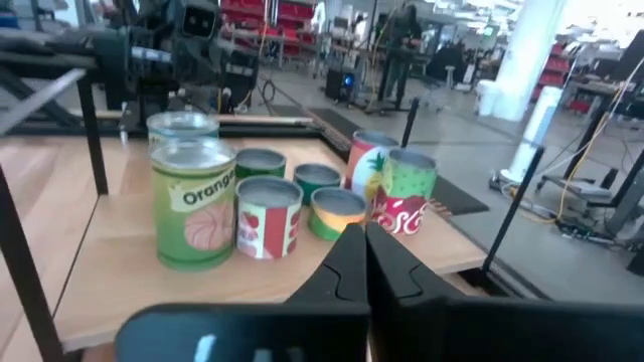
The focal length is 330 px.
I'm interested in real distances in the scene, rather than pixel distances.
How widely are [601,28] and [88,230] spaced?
493.3cm

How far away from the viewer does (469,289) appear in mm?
361

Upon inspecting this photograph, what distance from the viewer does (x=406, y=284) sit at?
64 millimetres

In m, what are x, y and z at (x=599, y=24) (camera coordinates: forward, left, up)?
(3.576, -3.010, 1.754)

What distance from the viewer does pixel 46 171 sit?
0.477 m

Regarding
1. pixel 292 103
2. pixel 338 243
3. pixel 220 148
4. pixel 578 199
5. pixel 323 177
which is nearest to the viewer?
pixel 338 243

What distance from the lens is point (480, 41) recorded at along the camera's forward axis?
419.9 centimetres

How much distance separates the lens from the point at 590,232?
2.175 meters

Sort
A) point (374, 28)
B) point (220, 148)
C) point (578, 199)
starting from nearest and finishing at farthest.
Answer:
point (220, 148) → point (578, 199) → point (374, 28)

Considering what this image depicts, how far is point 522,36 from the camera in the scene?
3634 millimetres

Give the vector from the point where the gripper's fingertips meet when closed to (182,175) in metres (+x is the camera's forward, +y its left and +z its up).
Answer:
(0.139, 0.121, 0.024)

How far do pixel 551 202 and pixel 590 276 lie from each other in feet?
3.095

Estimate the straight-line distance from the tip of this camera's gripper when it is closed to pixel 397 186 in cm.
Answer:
25.7

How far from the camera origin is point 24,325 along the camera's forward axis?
0.898 feet

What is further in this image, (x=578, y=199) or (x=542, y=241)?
(x=578, y=199)

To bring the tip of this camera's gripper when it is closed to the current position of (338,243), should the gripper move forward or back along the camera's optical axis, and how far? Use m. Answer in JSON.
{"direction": "back", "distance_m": 0.023}

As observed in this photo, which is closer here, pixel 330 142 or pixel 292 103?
pixel 330 142

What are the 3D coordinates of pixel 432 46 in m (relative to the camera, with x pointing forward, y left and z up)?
(4.277, -1.387, 1.796)

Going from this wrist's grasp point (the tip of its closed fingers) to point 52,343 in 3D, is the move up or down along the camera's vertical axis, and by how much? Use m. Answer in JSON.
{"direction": "down", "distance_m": 0.081}

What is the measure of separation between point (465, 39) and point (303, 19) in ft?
7.025

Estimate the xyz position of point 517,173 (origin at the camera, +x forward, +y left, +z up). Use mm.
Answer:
(2925, -1721, 87)

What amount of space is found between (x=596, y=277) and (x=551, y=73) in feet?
10.403

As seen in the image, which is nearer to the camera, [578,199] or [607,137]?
[578,199]

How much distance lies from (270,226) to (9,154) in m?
0.505

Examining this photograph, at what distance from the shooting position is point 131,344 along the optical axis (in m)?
0.035

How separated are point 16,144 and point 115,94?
1.560ft

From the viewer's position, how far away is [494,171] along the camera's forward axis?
3.050 m
